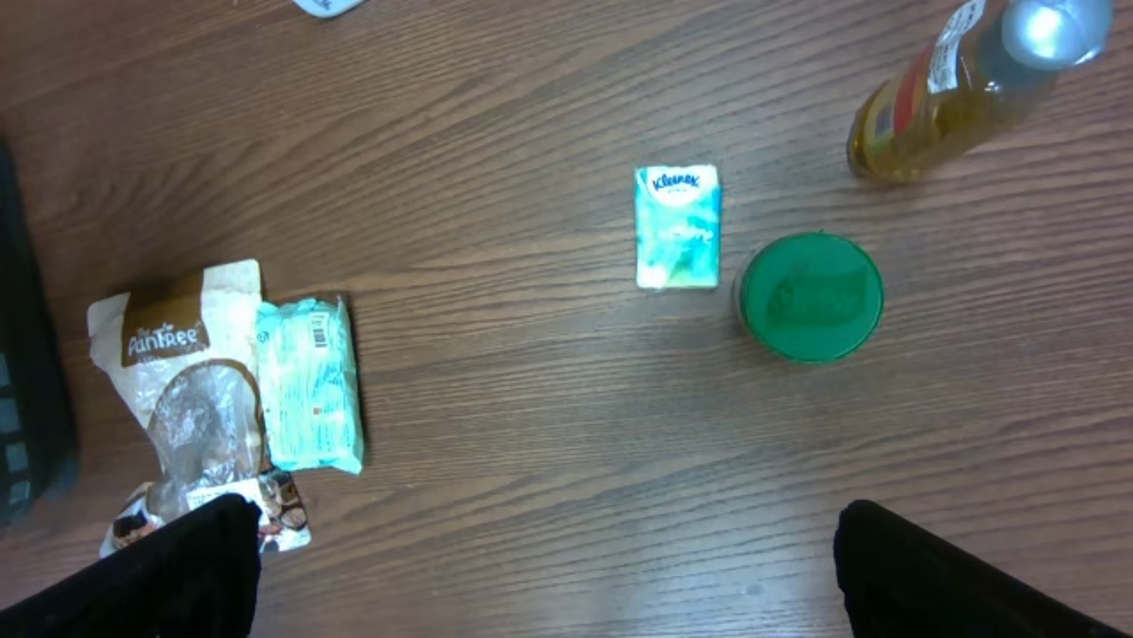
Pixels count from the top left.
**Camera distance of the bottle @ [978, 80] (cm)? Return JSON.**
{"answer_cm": 21.4}

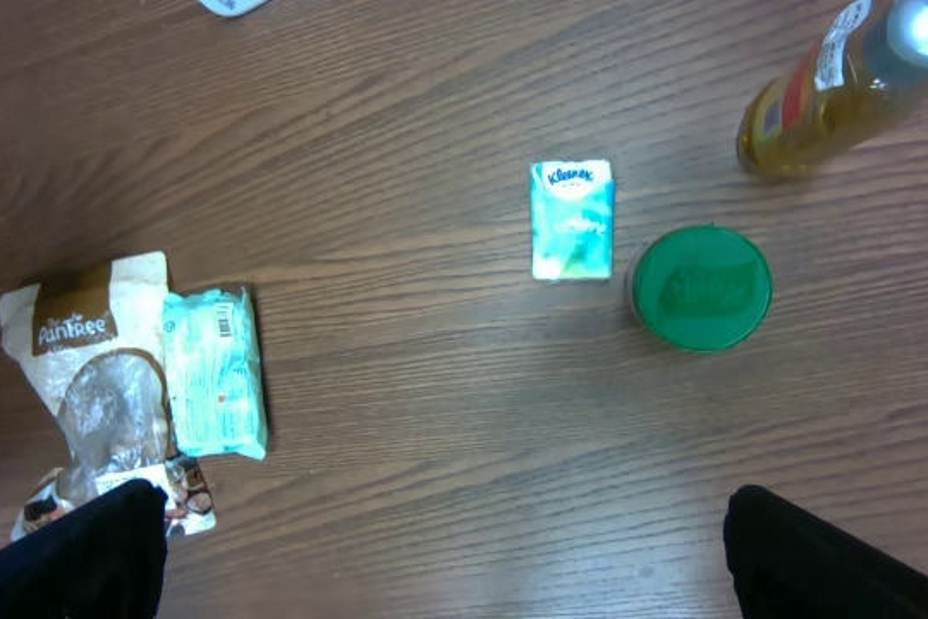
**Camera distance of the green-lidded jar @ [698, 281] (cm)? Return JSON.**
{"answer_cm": 28.3}

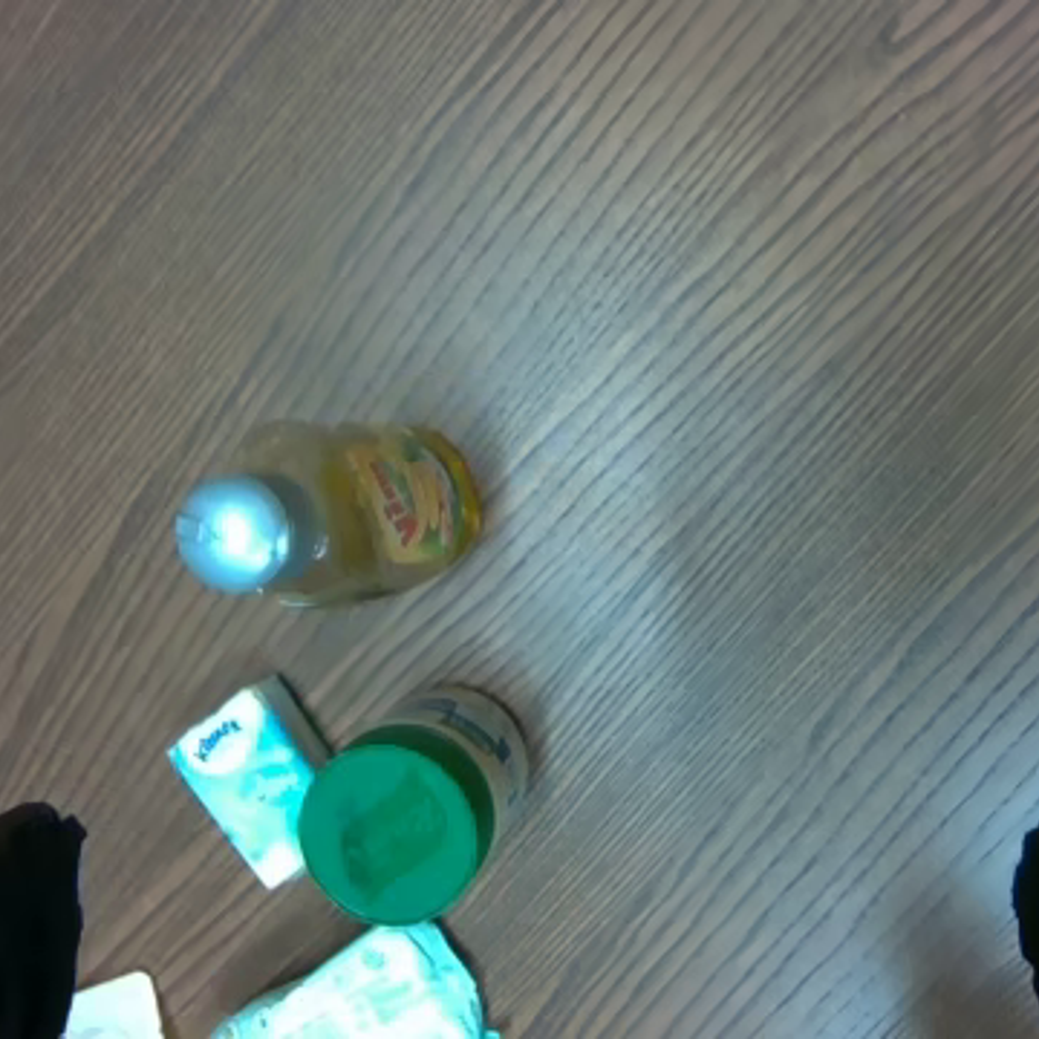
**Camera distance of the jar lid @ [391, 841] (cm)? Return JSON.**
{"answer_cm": 32.5}

